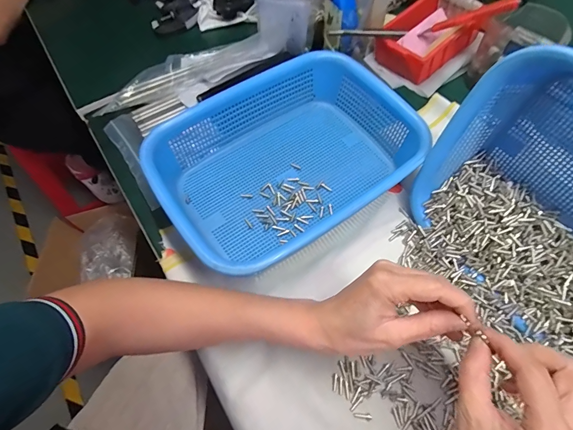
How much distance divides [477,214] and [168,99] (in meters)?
0.443

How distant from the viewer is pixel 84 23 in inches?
36.26

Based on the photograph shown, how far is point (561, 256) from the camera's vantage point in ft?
1.063

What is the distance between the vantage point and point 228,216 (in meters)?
0.407

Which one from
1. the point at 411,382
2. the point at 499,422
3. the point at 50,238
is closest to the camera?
the point at 499,422

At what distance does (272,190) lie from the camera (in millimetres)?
423

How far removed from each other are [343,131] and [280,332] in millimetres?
296

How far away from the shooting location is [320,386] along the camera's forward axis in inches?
12.27

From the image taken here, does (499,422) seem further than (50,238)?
No

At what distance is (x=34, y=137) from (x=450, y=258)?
1.000 metres

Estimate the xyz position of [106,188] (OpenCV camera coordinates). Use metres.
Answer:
(-0.599, -0.088, 1.156)

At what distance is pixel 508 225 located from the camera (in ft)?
1.142

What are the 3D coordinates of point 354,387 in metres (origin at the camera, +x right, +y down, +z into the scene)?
(0.061, 0.155, 0.312)

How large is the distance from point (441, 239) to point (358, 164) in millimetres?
136

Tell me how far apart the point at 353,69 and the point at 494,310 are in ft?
1.030

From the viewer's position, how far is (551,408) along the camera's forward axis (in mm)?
193

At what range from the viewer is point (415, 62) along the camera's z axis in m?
0.506

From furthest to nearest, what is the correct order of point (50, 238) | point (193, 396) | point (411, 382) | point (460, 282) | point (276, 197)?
point (50, 238), point (193, 396), point (276, 197), point (460, 282), point (411, 382)

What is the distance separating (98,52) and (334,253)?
3.345ft

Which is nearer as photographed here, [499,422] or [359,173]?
[499,422]

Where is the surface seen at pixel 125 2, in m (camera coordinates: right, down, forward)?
(-0.429, -0.566, 0.923)

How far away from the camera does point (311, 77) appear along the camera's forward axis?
458 mm

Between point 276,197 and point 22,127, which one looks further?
point 22,127
